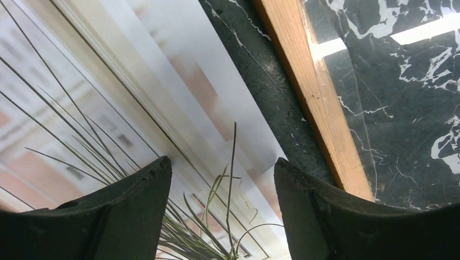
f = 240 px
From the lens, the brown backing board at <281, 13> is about 11.0 cm away.
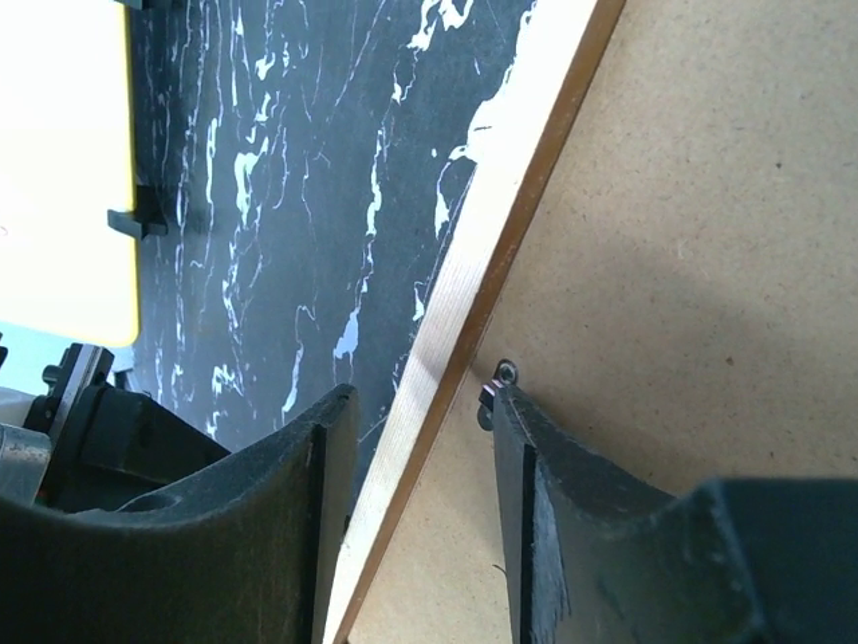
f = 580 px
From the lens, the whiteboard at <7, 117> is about 38.3 cm away.
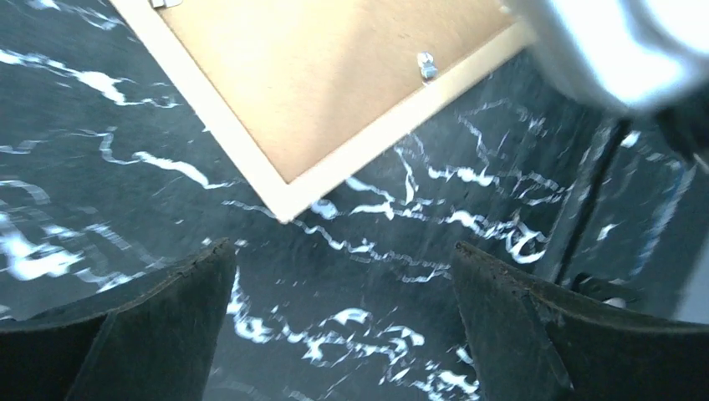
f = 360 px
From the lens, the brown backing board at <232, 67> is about 21.6 cm away.
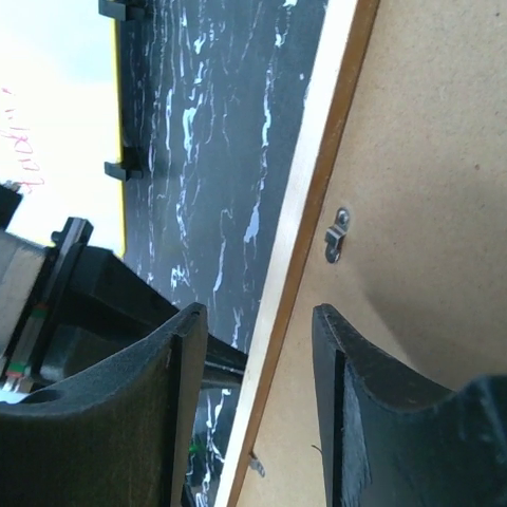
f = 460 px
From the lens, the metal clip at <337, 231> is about 17.0 cm away.
